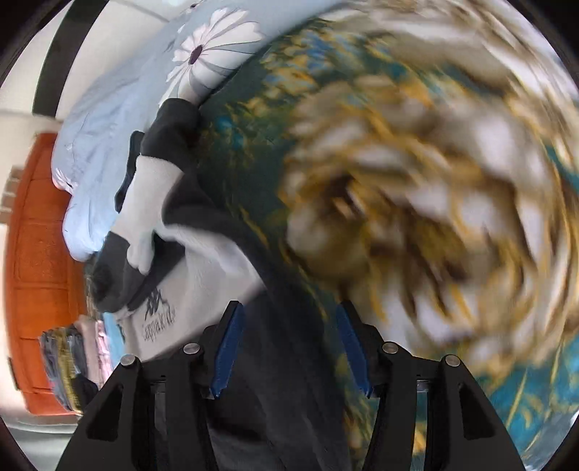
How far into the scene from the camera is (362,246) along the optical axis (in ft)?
0.388

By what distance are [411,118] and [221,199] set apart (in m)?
0.165

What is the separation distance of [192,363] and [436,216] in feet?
0.421

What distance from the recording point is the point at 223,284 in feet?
0.502

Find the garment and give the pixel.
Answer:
[203,260]

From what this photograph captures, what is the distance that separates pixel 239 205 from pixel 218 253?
53 millimetres

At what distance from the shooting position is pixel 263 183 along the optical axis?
0.164 meters

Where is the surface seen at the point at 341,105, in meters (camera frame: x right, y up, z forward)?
(0.037, 0.101, 0.129)

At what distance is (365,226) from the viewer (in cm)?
11.8

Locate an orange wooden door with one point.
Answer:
(36, 254)

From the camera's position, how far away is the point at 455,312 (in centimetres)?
8.5

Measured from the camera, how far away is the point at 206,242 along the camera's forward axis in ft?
0.461

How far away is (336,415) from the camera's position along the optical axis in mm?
110

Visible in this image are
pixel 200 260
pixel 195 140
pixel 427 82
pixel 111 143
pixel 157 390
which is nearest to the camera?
pixel 157 390

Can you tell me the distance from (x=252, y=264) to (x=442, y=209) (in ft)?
0.367

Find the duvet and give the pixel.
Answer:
[118, 108]

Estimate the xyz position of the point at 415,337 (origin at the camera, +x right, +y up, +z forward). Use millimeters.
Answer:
(66, -46, 96)

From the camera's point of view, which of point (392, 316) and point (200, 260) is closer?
point (392, 316)

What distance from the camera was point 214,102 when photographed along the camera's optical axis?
0.223 m

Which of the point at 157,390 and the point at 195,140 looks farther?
the point at 195,140
